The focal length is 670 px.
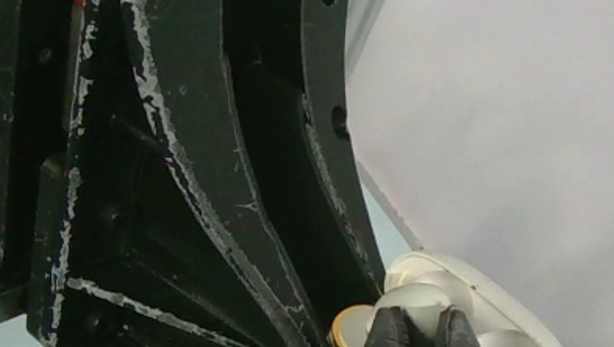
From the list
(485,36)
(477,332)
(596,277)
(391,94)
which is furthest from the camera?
(391,94)

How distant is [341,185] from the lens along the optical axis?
0.548 ft

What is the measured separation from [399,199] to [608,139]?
12.00 inches

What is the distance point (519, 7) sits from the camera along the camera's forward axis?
0.661 metres

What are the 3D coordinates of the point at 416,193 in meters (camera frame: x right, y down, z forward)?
(0.134, 0.024, 0.812)

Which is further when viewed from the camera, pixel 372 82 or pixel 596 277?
pixel 372 82

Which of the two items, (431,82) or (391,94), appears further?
(391,94)

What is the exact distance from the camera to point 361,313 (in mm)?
154

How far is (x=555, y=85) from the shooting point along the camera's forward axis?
63.2 centimetres

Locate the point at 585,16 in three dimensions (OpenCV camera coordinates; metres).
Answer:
(0.254, -0.145, 0.598)

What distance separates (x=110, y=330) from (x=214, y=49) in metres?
0.070

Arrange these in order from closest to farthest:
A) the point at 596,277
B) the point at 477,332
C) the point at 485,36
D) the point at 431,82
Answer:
the point at 477,332
the point at 596,277
the point at 485,36
the point at 431,82

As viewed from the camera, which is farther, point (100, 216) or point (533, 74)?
point (533, 74)

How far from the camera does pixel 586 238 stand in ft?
2.016

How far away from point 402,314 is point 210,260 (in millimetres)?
44

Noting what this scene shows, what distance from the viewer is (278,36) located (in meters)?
0.162

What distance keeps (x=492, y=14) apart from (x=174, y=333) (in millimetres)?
610

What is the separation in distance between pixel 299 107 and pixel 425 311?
58 mm

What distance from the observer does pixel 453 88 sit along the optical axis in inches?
29.29

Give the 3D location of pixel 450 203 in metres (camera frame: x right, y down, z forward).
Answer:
(0.166, 0.035, 0.763)

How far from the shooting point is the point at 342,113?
0.572 feet

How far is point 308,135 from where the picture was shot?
164mm

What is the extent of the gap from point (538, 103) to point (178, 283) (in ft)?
1.856
